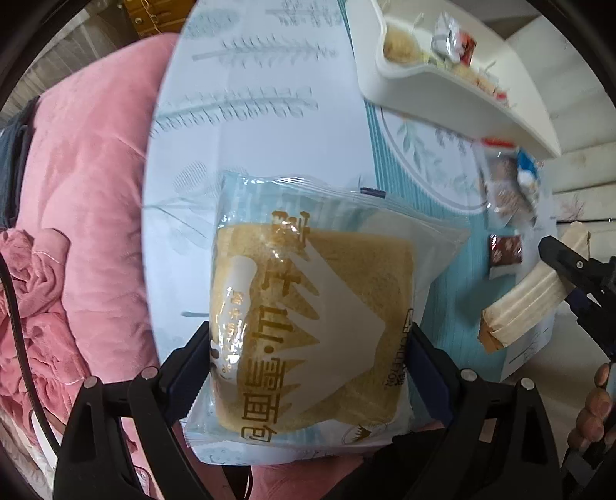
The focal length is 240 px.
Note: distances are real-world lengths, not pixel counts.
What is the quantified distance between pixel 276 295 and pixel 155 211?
5.62 inches

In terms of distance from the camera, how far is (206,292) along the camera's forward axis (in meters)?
0.17

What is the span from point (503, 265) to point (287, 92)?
0.30 m

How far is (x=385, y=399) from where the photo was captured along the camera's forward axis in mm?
93

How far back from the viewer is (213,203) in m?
0.17

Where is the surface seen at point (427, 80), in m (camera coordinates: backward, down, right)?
(-0.128, -0.143, 0.095)

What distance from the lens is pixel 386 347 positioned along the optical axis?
0.09 m

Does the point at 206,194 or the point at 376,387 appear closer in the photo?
the point at 376,387

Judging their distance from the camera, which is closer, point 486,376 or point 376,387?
point 376,387

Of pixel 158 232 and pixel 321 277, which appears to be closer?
pixel 321 277

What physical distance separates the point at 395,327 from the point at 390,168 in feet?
0.51

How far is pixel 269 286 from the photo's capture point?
0.09 meters

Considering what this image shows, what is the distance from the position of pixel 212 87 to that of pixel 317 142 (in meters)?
0.12

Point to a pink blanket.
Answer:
[77,215]

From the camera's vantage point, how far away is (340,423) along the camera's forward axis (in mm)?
89

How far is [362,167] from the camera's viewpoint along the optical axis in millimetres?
189

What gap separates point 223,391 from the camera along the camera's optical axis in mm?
84

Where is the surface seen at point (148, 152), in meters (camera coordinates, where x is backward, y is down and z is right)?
(-0.157, -0.094, -0.138)
